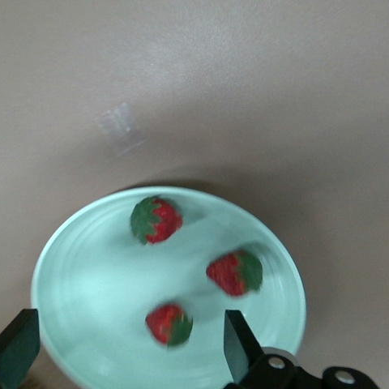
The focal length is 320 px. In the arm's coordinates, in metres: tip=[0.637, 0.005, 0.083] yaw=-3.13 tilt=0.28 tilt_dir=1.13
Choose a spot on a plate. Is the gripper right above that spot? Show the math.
Plate: pixel (85, 267)
Spot straight below the gripper: (150, 247)
Offset right in the image ≈ -0.050 m
Offset up in the image ≈ -0.017 m
Image right, in the arm's axes = (cos(yaw), sin(yaw)) = (cos(-3.13), sin(-3.13)) = (-1.000, -0.012)
Image up, in the arm's axes = (-sin(yaw), cos(yaw)) = (0.012, -1.000)
Move = offset right × image right + offset up × image up = -0.050 × (-1.000, -0.012) + (-0.017) × (0.012, -1.000) = (0.050, 0.018) m
Goal = tip + move = (0.637, 0.005) + (0.050, 0.018) = (0.687, 0.023) m
Distance to move = √(0.050² + 0.018²) = 0.053 m
Lined up (within 0.02 m)? 0.053 ≥ 0.02, so no
